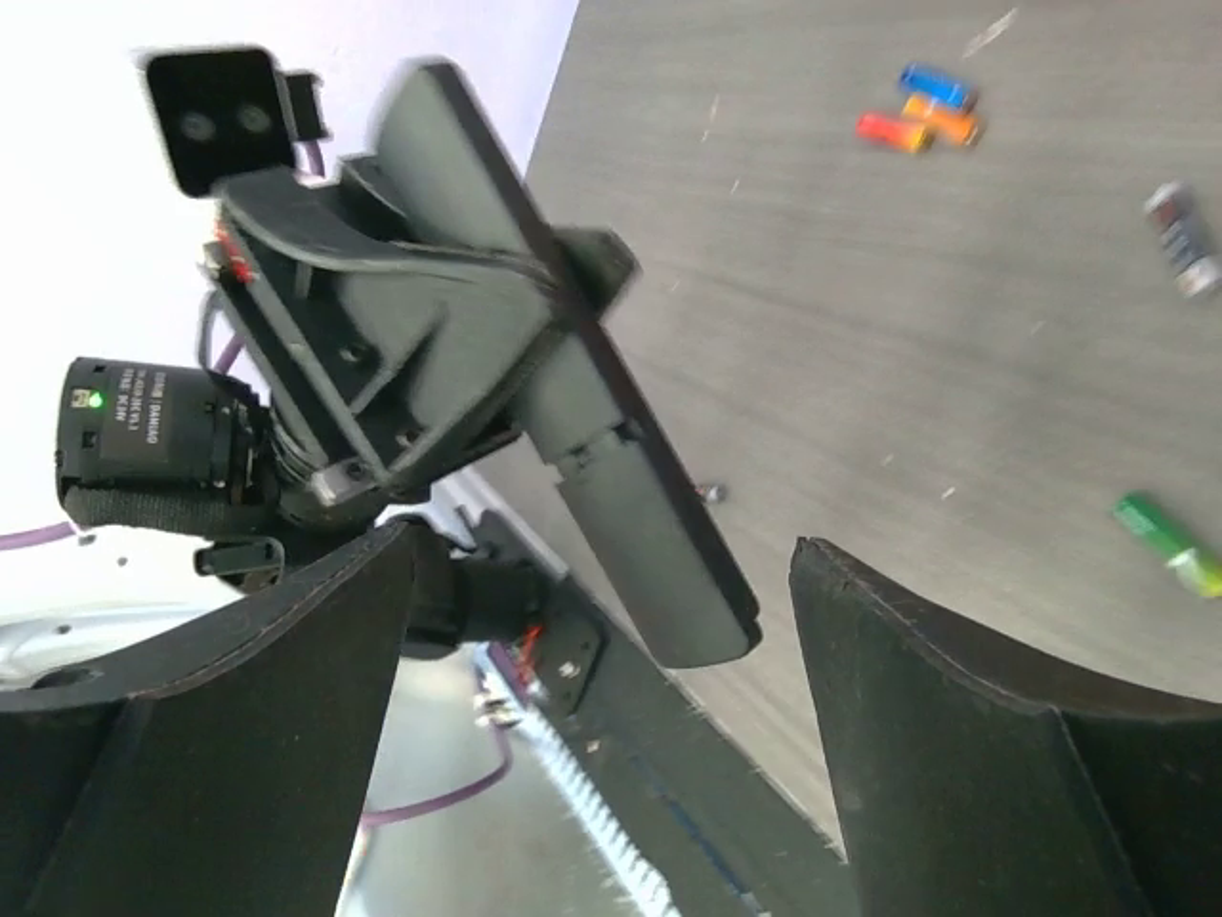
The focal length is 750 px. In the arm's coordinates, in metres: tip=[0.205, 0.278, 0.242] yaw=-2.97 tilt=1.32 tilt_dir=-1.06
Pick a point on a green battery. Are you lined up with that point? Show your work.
Green battery: pixel (1138, 514)
Spot straight below the gripper: (696, 560)
Error right in the image ≈ 0.029 m
Error up in the image ≈ 0.031 m
Image right, in the arm's axes = (cos(yaw), sin(yaw)) = (cos(-2.97), sin(-2.97)) = (-0.985, -0.171)
Image up, in the arm's axes = (-sin(yaw), cos(yaw)) = (0.171, -0.985)
Move = error right * image right + error up * image up = 0.029 * (-0.985, -0.171) + 0.031 * (0.171, -0.985) = (-0.023, -0.035) m
New position = tip + move = (0.205, 0.278) + (-0.023, -0.035) = (0.182, 0.243) m
Distance to move = sqrt((-0.023)^2 + (-0.035)^2) = 0.042 m
Lined up (within 0.02 m)? 0.042 >= 0.02, so no
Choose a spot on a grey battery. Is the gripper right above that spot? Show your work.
Grey battery: pixel (1190, 249)
Spot straight below the gripper: (696, 560)
Error right in the image ≈ 0.059 m
Error up in the image ≈ 0.120 m
Image right, in the arm's axes = (cos(yaw), sin(yaw)) = (cos(-2.97), sin(-2.97)) = (-0.985, -0.171)
Image up, in the arm's axes = (-sin(yaw), cos(yaw)) = (0.171, -0.985)
Move = error right * image right + error up * image up = 0.059 * (-0.985, -0.171) + 0.120 * (0.171, -0.985) = (-0.038, -0.128) m
New position = tip + move = (0.205, 0.278) + (-0.038, -0.128) = (0.167, 0.150) m
Distance to move = sqrt((-0.038)^2 + (-0.128)^2) = 0.134 m
Lined up (within 0.02 m)? 0.134 >= 0.02, so no
